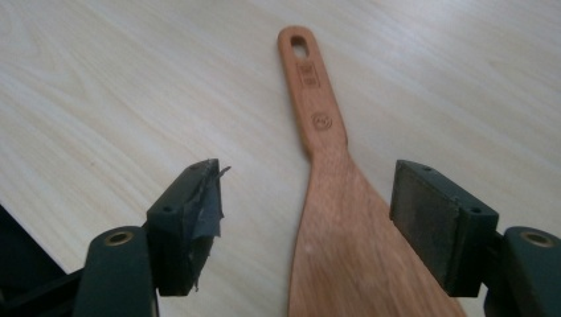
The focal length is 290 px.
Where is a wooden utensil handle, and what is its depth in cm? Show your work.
Location: (314, 103)
Opposite edges: (290, 95), (329, 85)
Span in pixels = √((329 - 290)² + (95 - 85)²) = 40 px
Physical span ≈ 2.4 cm
Distance from the camera = focal length × physical span / span in pixels = 290 × 2.4 / 40 = 17.4 cm
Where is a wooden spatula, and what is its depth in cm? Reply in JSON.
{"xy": [361, 275], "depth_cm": 12.5}
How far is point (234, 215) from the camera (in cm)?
14.0
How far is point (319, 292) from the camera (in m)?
0.122
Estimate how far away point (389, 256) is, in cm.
12.8
